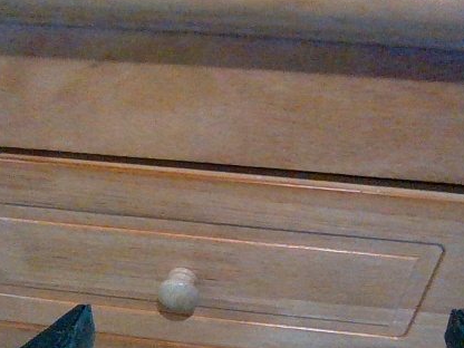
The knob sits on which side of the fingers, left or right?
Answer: left
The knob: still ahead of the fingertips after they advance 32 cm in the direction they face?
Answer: No.
